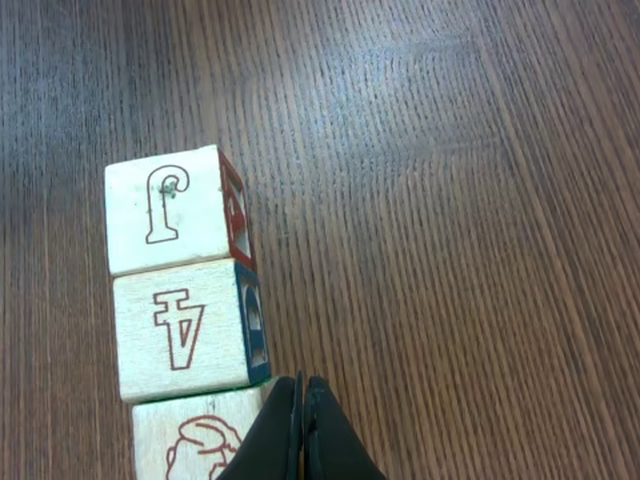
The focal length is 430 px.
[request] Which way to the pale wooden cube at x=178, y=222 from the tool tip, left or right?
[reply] left
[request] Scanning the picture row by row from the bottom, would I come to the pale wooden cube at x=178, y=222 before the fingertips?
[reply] no
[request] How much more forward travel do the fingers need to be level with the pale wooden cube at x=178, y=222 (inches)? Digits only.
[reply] 1.0
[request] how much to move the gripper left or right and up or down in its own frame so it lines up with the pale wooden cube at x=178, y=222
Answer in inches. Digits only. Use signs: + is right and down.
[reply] -1.2, -1.2
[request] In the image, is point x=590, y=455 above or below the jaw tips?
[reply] below
